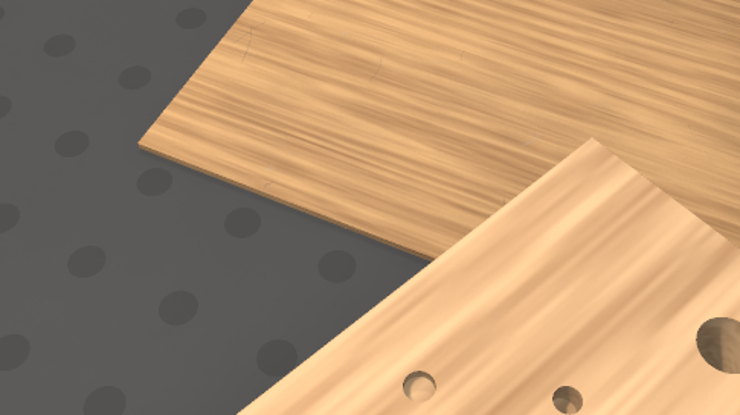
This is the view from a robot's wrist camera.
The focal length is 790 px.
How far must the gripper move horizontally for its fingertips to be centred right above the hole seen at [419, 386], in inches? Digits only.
2
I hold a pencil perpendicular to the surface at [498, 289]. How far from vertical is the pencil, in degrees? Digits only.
0
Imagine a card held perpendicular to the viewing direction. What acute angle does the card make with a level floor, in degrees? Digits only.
35
